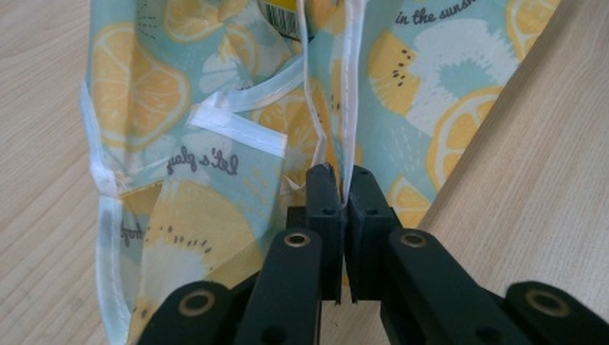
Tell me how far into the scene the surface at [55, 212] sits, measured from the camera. About 16 cm
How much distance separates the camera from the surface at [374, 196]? About 9 cm
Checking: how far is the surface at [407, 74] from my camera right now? About 12 cm
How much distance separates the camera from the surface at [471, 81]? About 11 cm
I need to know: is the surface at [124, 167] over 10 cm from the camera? Yes
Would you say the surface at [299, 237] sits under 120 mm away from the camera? Yes
